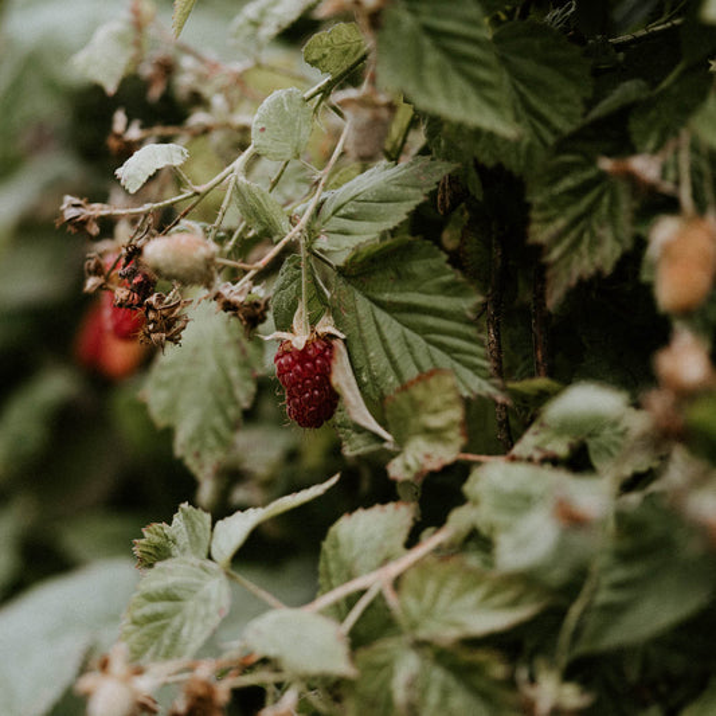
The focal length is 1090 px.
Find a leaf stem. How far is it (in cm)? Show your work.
Position in the image: (382, 571)
Edge pixels: (306, 610), (452, 533)
Apparent span = √((452 − 306)² + (610 − 533)²) = 165 px
Real span ≈ 3.7 cm
Depth = focal length × real span ÷ apparent span = 1090 × 3.7 ÷ 165 = 24.4 cm
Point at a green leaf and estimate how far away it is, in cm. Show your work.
Position in the image: (204, 387)
Edge pixels: (192, 470), (214, 308)
Apparent span = √((214 − 192)² + (470 − 308)²) = 163 px
Real span ≈ 5.7 cm
Depth = focal length × real span ÷ apparent span = 1090 × 5.7 ÷ 163 = 38.1 cm
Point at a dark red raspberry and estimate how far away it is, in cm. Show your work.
Position in the image: (306, 382)
Edge pixels: (304, 345), (315, 426)
Apparent span = √((315 − 304)² + (426 − 345)²) = 82 px
Real span ≈ 2.2 cm
Depth = focal length × real span ÷ apparent span = 1090 × 2.2 ÷ 82 = 29.2 cm
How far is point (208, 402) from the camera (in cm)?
37.4
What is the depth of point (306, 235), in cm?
29.5
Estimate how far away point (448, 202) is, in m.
0.306
